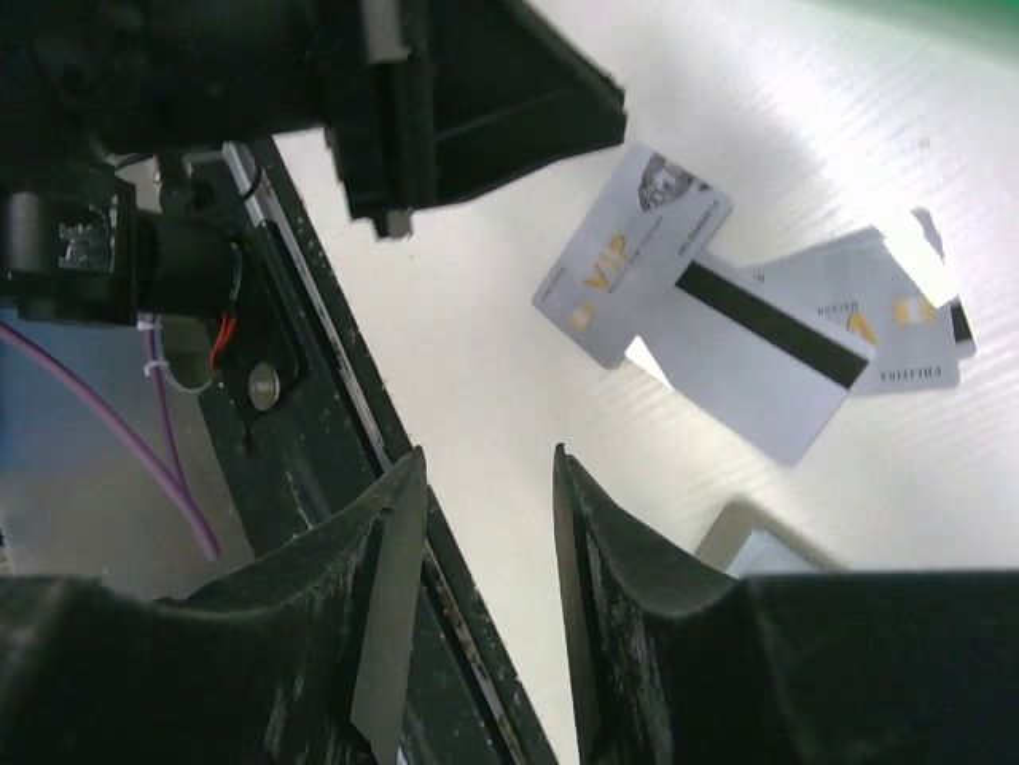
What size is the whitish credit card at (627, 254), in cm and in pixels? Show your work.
Physical size ≈ 8.5 cm
Edge pixels: (570, 337), (685, 172)
Apparent size = √((685 - 570)² + (337 - 172)²) = 201 px
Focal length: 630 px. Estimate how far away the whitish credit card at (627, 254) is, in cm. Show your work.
Depth = focal length × physical size / apparent size = 630 × 8.5 / 201 = 26.6 cm
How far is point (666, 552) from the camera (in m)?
0.09
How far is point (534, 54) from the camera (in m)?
0.18
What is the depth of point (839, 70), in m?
0.23
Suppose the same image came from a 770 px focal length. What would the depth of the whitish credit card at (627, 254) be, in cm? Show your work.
Depth = focal length × physical size / apparent size = 770 × 8.5 / 201 = 32.6 cm
